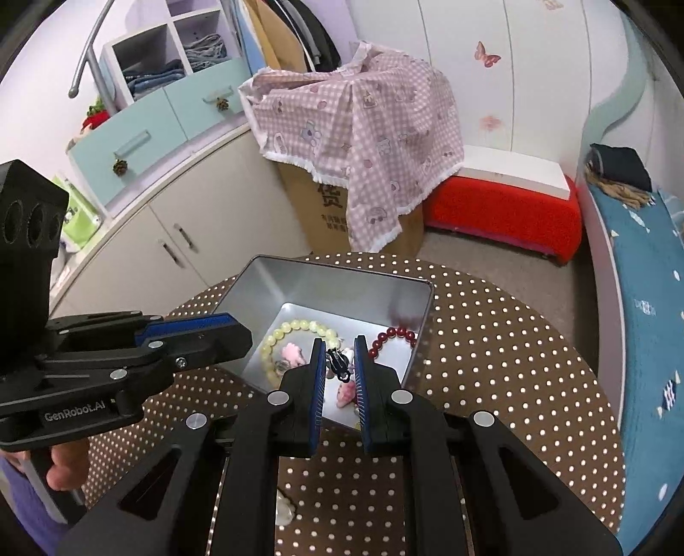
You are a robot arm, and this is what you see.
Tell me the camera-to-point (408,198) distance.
roughly 849 millimeters
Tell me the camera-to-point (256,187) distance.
roughly 932 millimeters
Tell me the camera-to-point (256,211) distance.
roughly 969 millimeters
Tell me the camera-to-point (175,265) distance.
roughly 745 millimeters
